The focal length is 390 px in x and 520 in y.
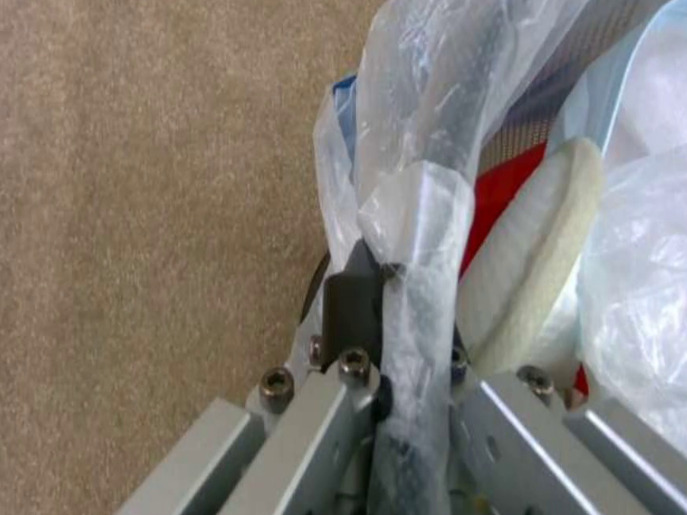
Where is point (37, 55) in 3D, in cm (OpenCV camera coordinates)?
(-30.0, -14.9, 37.7)

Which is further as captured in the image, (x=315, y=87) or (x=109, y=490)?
(x=315, y=87)

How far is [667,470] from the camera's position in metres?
0.067

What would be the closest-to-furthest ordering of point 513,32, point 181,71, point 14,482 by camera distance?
point 513,32, point 14,482, point 181,71

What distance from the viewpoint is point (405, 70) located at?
122 millimetres

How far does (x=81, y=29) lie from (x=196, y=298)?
24.0cm

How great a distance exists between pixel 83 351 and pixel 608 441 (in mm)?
388

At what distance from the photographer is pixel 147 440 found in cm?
33.8

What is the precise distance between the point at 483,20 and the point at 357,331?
0.075 m

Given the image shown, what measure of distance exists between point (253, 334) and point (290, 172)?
0.138 m

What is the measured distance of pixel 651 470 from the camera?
6.7 centimetres

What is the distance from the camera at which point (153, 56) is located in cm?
40.8

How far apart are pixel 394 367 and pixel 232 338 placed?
11.90 inches

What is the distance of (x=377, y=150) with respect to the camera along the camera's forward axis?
0.422 feet

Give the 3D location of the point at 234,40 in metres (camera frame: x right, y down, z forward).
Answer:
(-0.123, -0.182, 0.436)

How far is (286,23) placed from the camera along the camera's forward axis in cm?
45.8

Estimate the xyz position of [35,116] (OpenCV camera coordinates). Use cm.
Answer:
(-29.4, -10.1, 36.6)

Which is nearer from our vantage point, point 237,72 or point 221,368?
point 221,368

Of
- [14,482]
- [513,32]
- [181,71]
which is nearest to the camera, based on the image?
[513,32]

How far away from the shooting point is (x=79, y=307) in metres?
0.345

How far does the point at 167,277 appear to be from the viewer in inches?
14.57

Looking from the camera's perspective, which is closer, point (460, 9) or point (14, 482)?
point (460, 9)

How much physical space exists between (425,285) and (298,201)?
1.078ft
